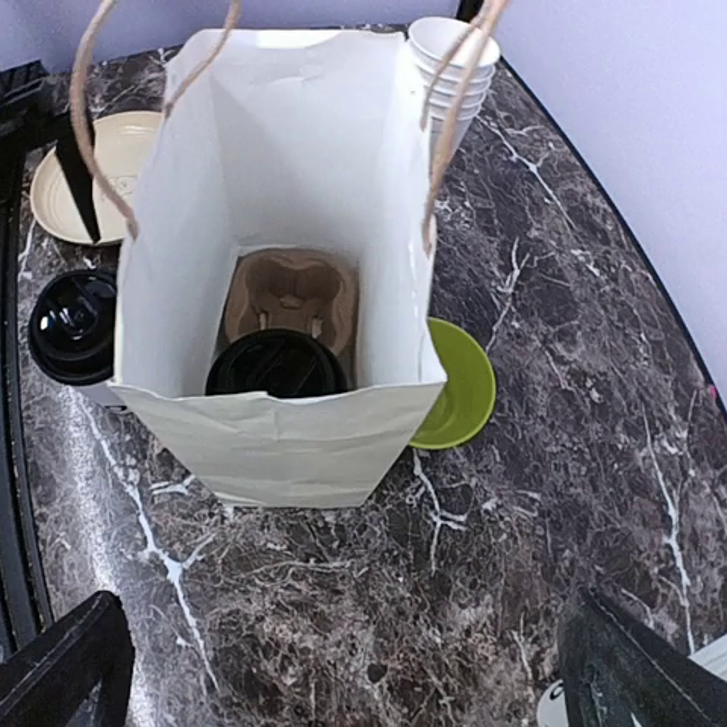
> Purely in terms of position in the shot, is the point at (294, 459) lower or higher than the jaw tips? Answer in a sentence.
In the shot, the point at (294, 459) appears higher than the jaw tips.
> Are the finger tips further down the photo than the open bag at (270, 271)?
Yes.
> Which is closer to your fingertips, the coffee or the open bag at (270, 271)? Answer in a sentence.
Checking the coffee against the open bag, the one nearer my gripper is the coffee.
